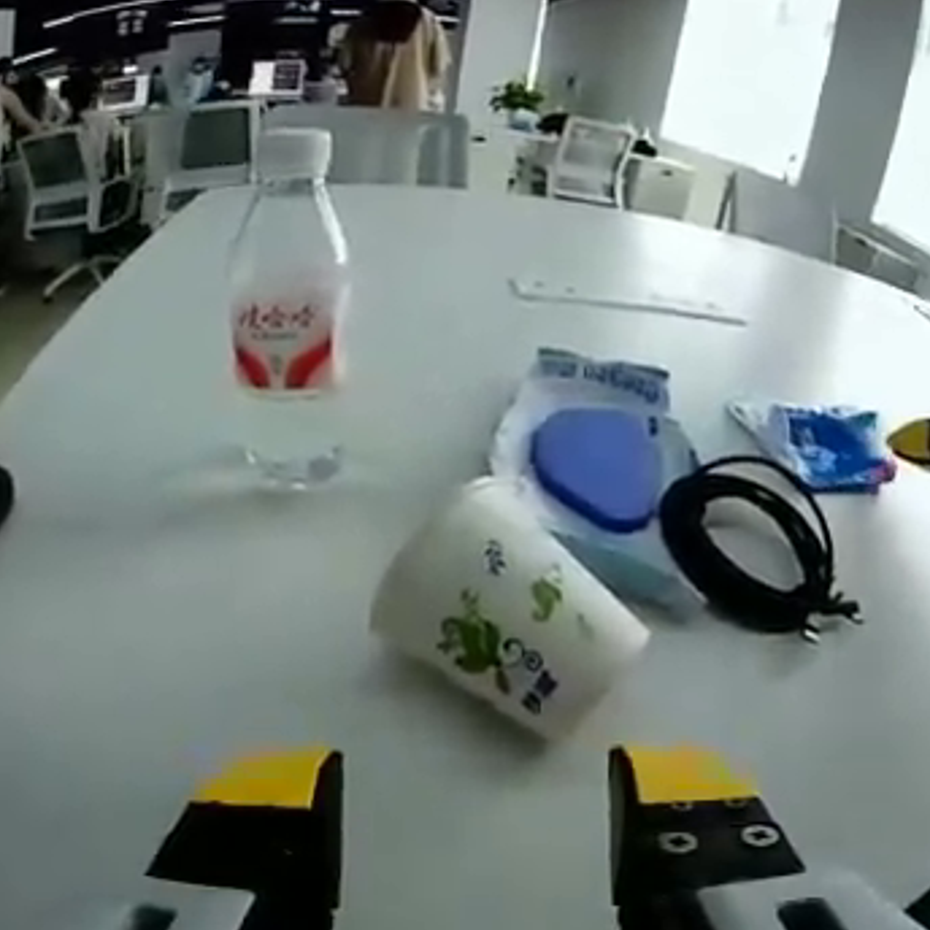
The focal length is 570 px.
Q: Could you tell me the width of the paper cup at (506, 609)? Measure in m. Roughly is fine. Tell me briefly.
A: Edge to edge, the paper cup at (506, 609) spans 0.08 metres.
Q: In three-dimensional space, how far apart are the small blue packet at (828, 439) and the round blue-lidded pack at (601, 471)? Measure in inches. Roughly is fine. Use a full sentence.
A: A straight line from the small blue packet at (828, 439) to the round blue-lidded pack at (601, 471) would be 9 inches long.
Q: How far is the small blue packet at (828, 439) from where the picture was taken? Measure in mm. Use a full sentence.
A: From the lens, the small blue packet at (828, 439) is about 386 millimetres away.
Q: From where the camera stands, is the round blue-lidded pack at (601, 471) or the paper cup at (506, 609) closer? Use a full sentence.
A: In the depth comparison of the round blue-lidded pack at (601, 471) and the paper cup at (506, 609), the closer one is the paper cup.
